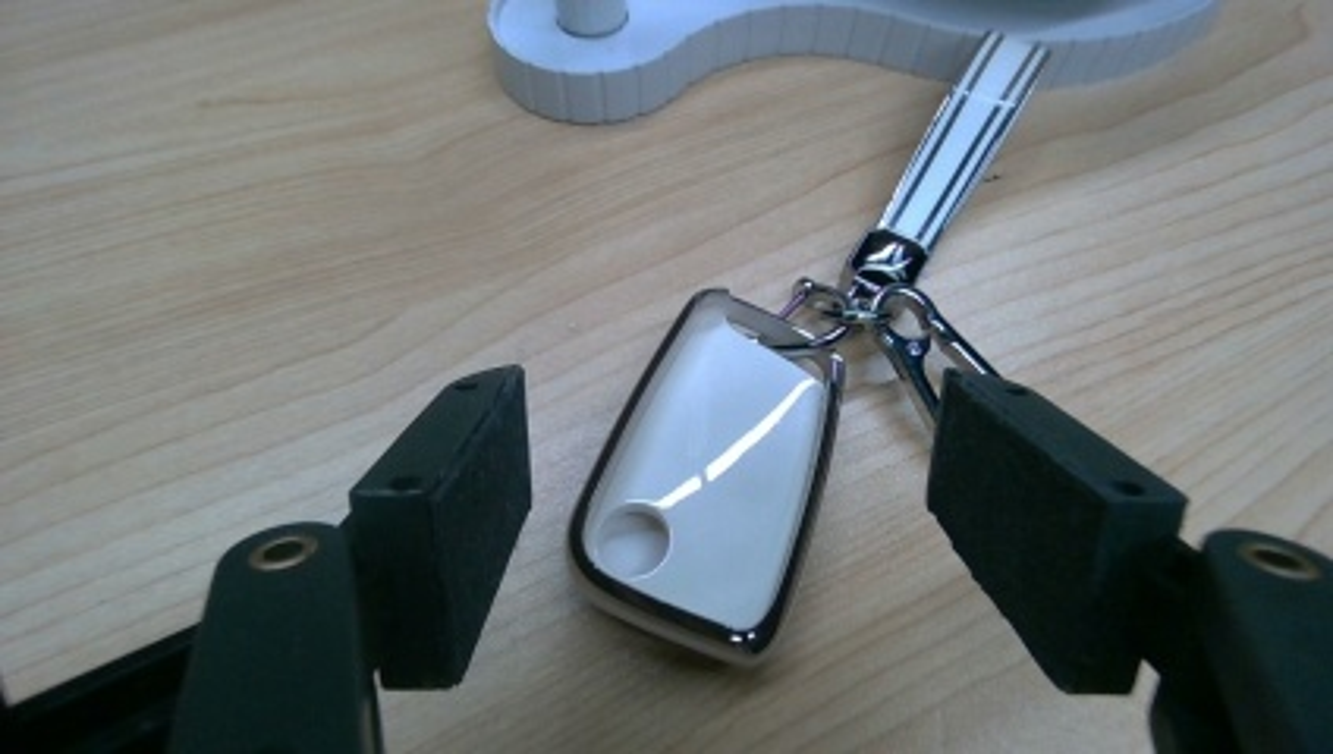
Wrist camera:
If this shot were printed on clear film and looked at from the back, would the white key fob appear on the right or left of the silver carabiner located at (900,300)?
right
To pan the camera from the white key fob toward the silver carabiner, which way should it not turn, left or right?
left
Printing this photo line by line beginning at the top, would the silver carabiner start printing later than the white key fob?
no
